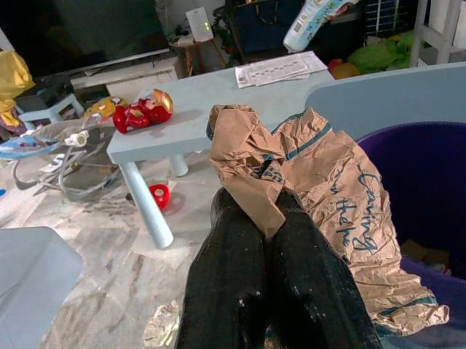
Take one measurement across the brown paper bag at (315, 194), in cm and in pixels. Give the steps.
Real size ≈ 8.9 cm
Opposite edges: (243, 106), (423, 327)
Size in pixels = √((423 − 243)² + (327 − 106)²) = 285 px
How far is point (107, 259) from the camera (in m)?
1.178
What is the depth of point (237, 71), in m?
1.147
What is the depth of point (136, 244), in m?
1.206
